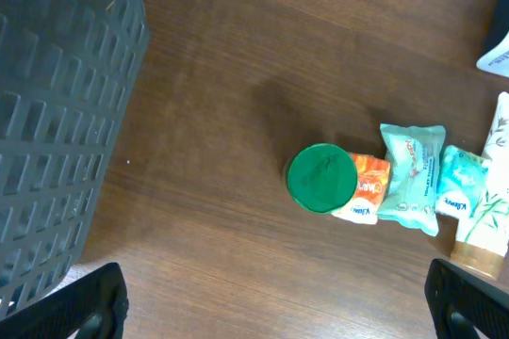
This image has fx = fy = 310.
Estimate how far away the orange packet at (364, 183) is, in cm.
34.6
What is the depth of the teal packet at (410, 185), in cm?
35.6
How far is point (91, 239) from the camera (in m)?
0.364
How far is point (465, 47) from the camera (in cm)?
37.4
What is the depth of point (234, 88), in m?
0.367
